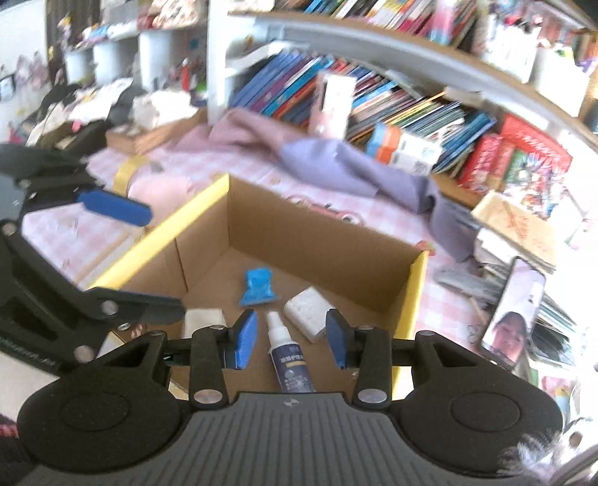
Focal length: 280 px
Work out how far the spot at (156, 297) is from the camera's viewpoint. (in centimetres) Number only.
12.9
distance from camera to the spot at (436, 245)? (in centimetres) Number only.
44.7
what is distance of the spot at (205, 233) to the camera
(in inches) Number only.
12.5
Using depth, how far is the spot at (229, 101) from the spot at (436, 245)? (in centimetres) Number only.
62.1
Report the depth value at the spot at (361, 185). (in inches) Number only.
20.1
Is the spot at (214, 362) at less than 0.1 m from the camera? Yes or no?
Yes
